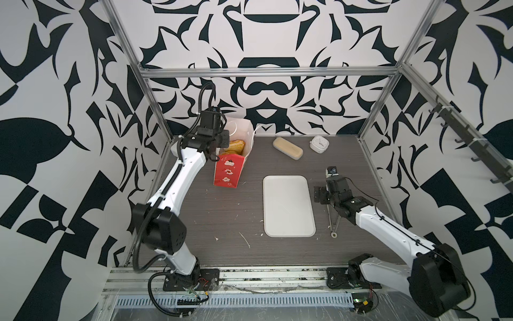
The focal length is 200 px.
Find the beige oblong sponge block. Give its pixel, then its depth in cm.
(285, 147), 114.0 cm
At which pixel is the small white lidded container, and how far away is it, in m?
(319, 144), 1.148 m
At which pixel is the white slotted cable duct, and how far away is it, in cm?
(283, 299), 71.5 cm
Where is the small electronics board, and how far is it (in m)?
(362, 302), 0.710 m
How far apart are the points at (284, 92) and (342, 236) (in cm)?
73.0
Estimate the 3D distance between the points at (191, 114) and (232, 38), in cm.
47.7
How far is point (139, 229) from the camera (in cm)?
45.6
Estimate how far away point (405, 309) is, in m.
0.692
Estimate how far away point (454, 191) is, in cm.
68.1
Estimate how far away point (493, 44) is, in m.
0.582
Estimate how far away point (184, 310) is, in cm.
68.5
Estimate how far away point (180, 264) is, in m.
0.575
